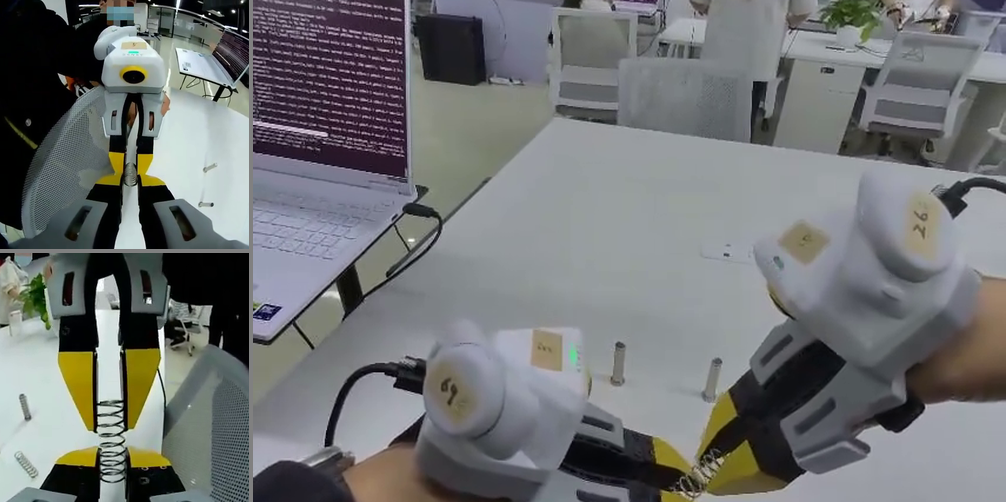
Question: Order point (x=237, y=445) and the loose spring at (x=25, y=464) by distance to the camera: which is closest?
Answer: Point (x=237, y=445) is closer to the camera.

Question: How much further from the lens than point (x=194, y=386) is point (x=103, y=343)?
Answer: Just about 0.460 m.

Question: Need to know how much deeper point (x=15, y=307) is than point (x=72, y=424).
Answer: That's about 0.963 m.

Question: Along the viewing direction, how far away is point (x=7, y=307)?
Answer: I'd estimate 1.275 m.

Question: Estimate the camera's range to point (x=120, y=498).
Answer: Its depth is about 0.202 m.

